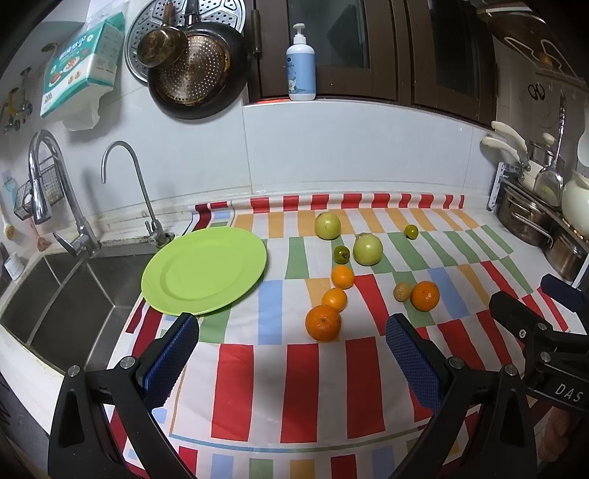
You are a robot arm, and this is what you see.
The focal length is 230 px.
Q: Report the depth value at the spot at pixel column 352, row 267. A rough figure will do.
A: 14 in
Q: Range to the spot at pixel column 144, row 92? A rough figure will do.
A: 13 in
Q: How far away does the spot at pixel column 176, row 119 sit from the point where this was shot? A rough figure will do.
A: 15 in
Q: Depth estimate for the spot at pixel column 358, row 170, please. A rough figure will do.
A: 19 in
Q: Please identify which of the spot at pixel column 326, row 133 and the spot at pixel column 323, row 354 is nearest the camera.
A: the spot at pixel column 323, row 354
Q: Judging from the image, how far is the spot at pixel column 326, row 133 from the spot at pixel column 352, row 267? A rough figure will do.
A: 11 in
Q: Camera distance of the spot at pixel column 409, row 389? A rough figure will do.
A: 7 in
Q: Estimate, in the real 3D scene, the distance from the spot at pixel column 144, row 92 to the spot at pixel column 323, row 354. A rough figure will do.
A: 24 in
